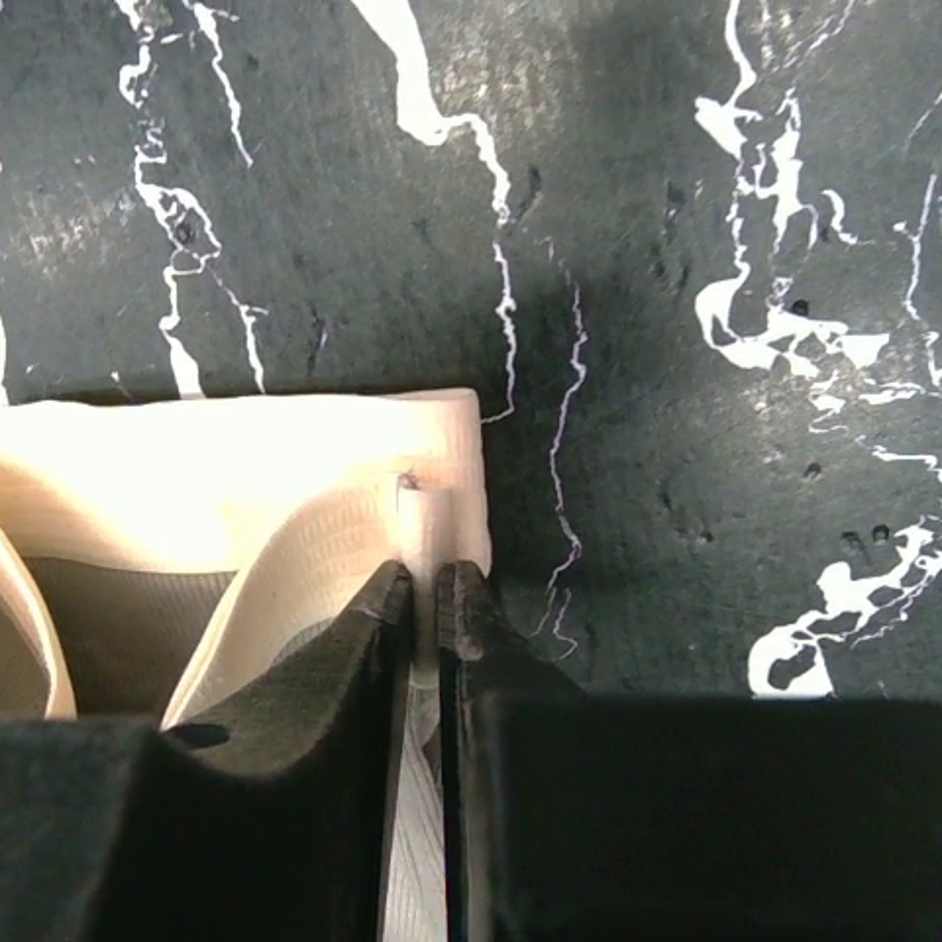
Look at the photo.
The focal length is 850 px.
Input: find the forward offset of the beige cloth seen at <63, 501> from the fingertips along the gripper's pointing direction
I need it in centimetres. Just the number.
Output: 2.7
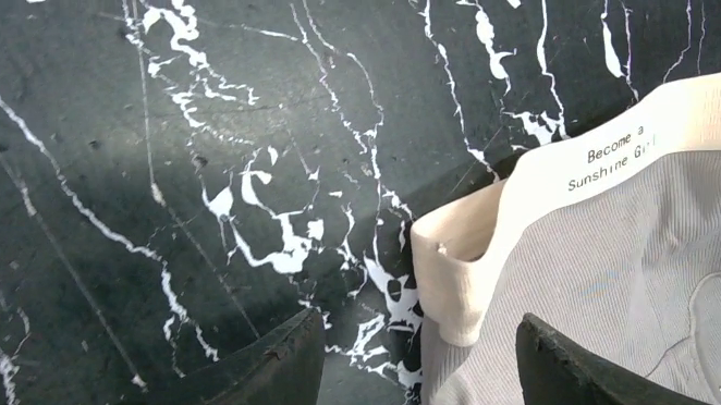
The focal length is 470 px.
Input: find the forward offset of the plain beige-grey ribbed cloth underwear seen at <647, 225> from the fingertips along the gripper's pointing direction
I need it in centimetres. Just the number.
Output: 9.6
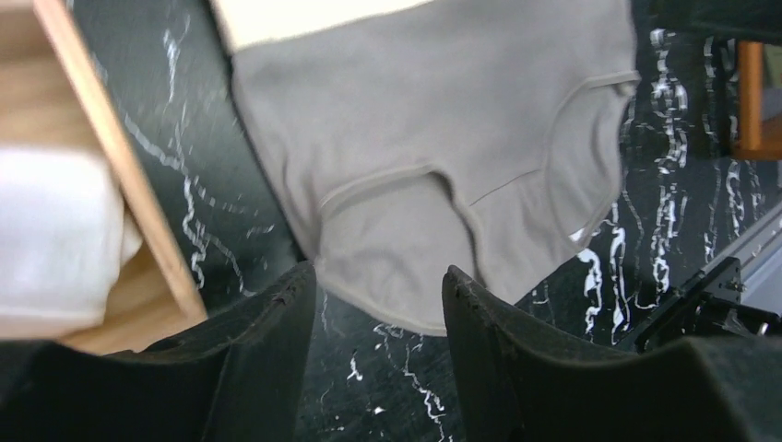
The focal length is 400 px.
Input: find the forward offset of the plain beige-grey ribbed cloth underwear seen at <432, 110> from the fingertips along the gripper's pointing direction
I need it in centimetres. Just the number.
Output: 12.3
